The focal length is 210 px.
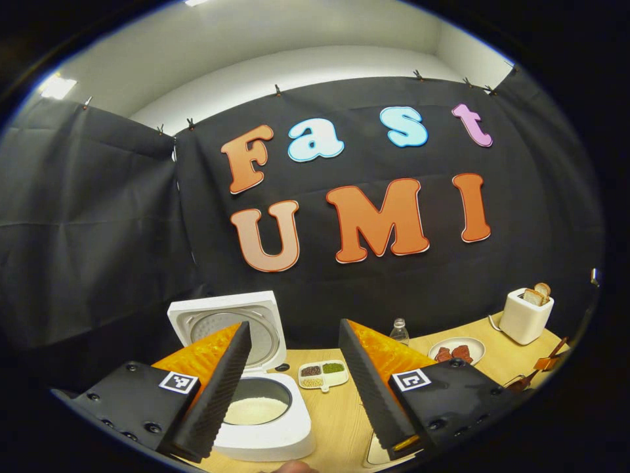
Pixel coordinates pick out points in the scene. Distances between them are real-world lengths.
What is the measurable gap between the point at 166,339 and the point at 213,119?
130.8 centimetres

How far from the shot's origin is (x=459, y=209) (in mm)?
640

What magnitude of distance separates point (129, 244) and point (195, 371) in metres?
0.825

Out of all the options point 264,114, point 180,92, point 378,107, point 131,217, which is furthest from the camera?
point 180,92

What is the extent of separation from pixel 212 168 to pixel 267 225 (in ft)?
1.537

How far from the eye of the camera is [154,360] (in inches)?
20.15

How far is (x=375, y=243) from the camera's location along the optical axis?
74.0 centimetres

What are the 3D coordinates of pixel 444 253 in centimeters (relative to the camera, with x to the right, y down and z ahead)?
(47.8, 7.0, 66.1)

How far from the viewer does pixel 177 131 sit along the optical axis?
100.6 cm

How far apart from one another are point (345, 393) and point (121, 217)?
1043 millimetres

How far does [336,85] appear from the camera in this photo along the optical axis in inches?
30.11

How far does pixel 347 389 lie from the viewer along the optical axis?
17.84 inches

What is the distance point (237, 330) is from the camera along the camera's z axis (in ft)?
0.401

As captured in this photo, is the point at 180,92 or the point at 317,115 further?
the point at 180,92

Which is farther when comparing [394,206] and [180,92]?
[180,92]

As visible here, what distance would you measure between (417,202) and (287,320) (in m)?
0.761

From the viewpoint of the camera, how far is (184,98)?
99.8 centimetres

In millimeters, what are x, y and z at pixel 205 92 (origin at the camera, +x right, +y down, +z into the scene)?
(-716, -1146, 972)

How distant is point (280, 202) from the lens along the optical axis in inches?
32.86

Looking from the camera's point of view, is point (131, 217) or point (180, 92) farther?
point (180, 92)

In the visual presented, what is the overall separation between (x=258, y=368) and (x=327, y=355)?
1.247 feet

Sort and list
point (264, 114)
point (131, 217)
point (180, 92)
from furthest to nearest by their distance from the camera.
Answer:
point (180, 92), point (264, 114), point (131, 217)

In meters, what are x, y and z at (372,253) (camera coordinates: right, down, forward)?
(0.213, 0.069, 0.751)
